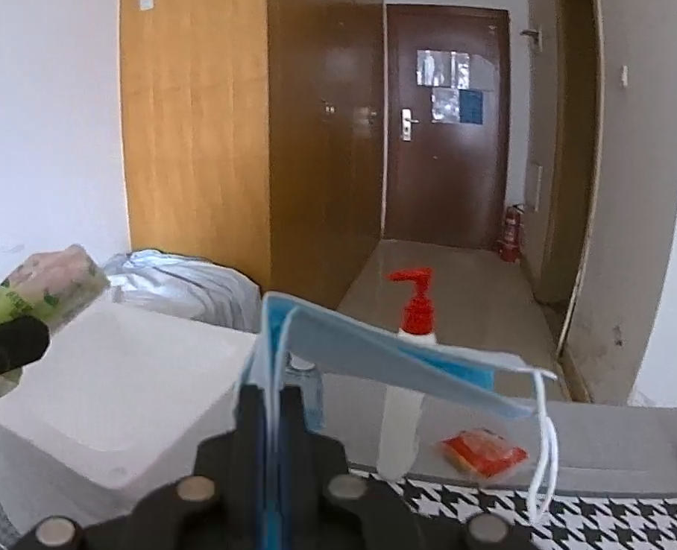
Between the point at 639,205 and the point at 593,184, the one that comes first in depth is the point at 639,205.
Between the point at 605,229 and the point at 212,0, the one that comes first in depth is the point at 212,0.
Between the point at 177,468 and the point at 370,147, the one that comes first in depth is the point at 177,468.
